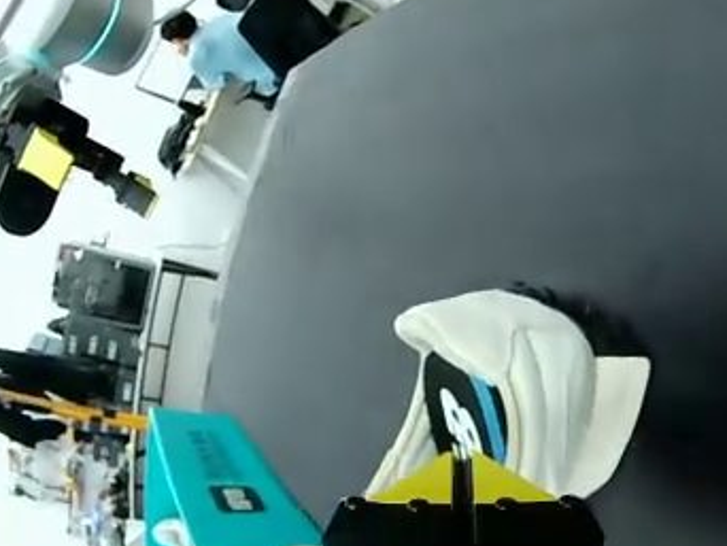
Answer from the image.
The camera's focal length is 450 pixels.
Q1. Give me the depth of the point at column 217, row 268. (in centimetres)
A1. 297.8

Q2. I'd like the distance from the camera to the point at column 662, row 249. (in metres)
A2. 0.200

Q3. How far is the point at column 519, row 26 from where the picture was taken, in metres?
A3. 0.341

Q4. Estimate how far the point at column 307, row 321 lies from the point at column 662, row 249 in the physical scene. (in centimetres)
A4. 39.8

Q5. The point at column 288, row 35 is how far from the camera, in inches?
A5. 72.9

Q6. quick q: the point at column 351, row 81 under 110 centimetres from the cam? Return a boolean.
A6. true

